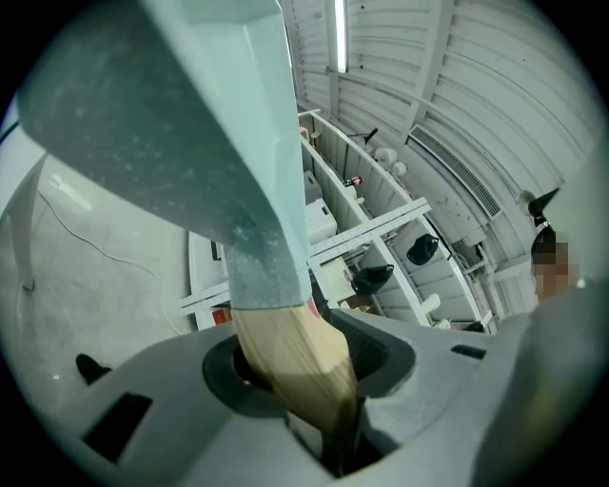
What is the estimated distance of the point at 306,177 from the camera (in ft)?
3.322

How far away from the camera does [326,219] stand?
35.65 inches

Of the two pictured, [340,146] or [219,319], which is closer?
[219,319]

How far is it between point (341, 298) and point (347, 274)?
14.2 centimetres

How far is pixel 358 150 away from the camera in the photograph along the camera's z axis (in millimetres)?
1175

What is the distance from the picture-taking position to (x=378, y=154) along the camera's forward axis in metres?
1.202

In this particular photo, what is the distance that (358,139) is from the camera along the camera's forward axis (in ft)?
4.571

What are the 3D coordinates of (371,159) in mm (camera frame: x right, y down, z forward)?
(587, -741, 1119)

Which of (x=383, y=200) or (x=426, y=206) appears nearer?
(x=426, y=206)

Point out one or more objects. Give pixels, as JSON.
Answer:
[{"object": "pan", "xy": [190, 124]}]

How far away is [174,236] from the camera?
96.3cm

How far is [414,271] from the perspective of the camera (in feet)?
3.613

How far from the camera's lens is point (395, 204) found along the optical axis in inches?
41.58

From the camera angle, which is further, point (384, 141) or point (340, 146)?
point (384, 141)

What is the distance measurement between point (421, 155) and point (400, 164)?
481 millimetres

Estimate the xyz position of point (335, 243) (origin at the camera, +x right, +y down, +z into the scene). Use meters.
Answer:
(0.171, 0.013, 0.822)

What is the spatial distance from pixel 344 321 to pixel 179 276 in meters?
1.258

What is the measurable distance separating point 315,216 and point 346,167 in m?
1.002
